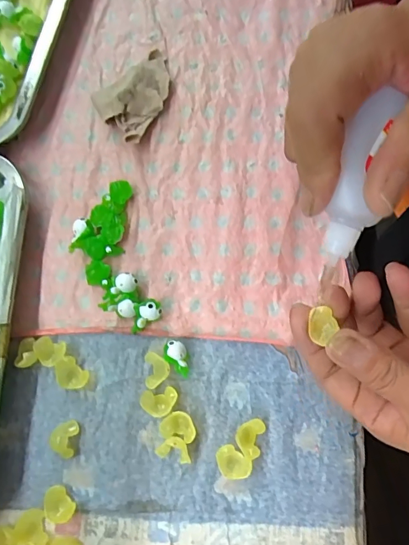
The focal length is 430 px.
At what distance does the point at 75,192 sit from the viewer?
1.113ft

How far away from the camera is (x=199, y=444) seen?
28.0 centimetres

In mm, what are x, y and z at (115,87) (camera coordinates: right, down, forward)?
(-67, -141, 341)

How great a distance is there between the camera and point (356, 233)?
212 millimetres

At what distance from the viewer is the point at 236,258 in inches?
12.30

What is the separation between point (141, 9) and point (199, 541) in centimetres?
40.1

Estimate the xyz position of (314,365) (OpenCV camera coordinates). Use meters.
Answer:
(0.066, 0.056, 0.252)

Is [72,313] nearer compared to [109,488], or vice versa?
[109,488]

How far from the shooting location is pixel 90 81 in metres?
0.355

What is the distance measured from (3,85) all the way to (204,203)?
0.178 m

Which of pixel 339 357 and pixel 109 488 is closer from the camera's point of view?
pixel 339 357

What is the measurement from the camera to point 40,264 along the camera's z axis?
1.078 ft

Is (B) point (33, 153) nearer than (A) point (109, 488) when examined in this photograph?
No

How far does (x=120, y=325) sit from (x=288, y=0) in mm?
291

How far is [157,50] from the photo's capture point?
35.3cm

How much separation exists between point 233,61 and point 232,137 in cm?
6.8

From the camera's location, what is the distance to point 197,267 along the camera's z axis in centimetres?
31.5

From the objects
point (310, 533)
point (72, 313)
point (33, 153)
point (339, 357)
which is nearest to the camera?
point (339, 357)

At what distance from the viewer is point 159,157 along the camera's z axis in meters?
0.338

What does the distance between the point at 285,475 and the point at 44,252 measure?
0.751 feet

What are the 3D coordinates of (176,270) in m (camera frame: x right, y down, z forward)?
(-0.020, -0.001, 0.316)

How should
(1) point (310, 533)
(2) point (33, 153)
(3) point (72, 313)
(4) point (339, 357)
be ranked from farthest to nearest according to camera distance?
(2) point (33, 153) → (3) point (72, 313) → (1) point (310, 533) → (4) point (339, 357)

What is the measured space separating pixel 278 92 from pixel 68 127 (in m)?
0.166
